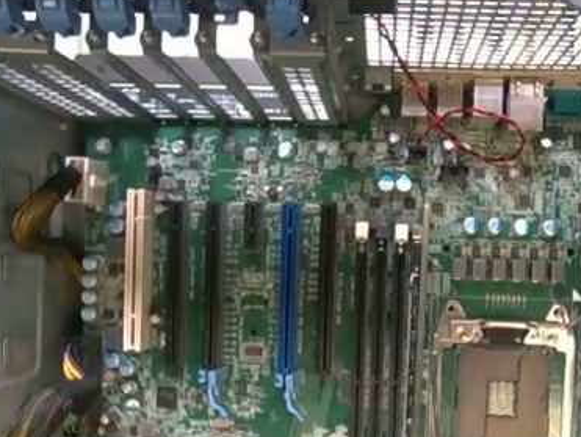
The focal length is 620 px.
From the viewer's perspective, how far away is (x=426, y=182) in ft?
1.084

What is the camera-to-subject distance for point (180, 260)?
0.337 meters

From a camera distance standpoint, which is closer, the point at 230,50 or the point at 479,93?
the point at 230,50

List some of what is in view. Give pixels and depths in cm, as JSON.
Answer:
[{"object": "motherboard", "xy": [252, 204], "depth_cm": 33.3}, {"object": "socket", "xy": [505, 398], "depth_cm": 31.3}]

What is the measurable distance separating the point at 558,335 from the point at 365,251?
11.2 centimetres

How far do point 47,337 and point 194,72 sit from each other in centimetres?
16.3

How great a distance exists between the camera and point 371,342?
325 mm

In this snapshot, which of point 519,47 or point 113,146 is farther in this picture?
point 113,146

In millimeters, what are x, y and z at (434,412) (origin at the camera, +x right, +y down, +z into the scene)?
(77, 104, 318)

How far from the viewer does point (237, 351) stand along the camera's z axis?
1.109 feet

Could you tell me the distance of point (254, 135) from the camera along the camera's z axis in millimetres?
347

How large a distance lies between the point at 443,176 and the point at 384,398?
12.4cm

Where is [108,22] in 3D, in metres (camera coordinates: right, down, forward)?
(-0.063, -0.068, 0.233)

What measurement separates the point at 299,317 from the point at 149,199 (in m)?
0.102

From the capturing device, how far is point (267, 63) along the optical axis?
0.801 ft

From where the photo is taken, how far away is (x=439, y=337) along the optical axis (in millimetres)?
319

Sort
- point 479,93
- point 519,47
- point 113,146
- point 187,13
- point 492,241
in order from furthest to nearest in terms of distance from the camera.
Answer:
point 113,146
point 492,241
point 479,93
point 519,47
point 187,13

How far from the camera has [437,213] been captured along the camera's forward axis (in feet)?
1.077
